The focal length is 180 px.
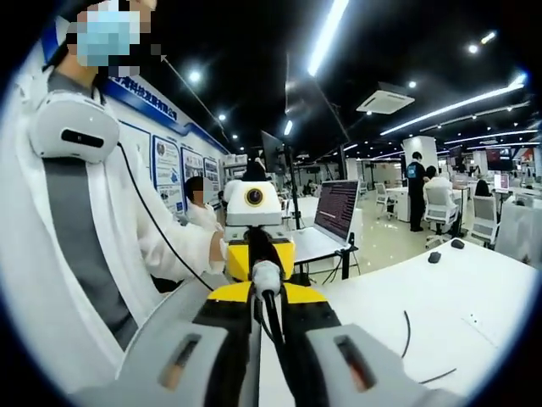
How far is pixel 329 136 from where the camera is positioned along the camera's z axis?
20.77 inches

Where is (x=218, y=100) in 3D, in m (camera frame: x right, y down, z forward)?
(-0.951, -1.887, 2.743)

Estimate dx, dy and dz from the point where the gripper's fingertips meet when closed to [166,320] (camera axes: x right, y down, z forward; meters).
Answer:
(-0.175, 0.129, 0.085)

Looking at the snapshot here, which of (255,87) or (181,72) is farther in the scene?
(255,87)

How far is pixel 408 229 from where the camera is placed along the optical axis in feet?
9.50

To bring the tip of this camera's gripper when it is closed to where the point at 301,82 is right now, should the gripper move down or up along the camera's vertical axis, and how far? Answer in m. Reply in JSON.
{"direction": "up", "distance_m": 0.495}

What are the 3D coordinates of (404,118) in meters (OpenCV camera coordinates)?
(3.577, -2.313, 3.356)

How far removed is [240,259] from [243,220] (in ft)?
0.33

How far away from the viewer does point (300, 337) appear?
5.8 centimetres

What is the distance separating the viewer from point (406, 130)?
4.08 m

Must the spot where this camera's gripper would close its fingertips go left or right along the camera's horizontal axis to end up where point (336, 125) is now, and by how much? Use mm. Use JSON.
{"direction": "right", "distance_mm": 182}

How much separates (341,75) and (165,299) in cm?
317.5

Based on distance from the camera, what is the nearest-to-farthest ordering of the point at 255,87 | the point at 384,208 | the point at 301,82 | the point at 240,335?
the point at 240,335
the point at 301,82
the point at 255,87
the point at 384,208

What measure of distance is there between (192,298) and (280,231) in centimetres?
23.9

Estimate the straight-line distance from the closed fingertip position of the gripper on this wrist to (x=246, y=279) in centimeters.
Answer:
2.7

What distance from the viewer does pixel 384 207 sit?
12.935 feet

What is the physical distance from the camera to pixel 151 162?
161.3 centimetres

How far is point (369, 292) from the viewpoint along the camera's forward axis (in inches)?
19.95

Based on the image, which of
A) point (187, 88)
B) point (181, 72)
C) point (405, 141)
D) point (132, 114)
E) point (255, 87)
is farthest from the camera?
point (405, 141)

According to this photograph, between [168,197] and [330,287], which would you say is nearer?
[330,287]

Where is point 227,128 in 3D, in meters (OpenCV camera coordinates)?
(-1.072, -1.892, 4.064)

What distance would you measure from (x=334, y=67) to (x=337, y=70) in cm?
10.5

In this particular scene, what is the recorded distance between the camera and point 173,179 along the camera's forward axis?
2.08 m

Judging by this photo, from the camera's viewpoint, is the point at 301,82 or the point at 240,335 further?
the point at 301,82

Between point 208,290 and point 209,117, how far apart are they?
3.70 metres

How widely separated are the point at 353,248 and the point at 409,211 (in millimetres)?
3790

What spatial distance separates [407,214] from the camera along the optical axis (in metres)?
3.19
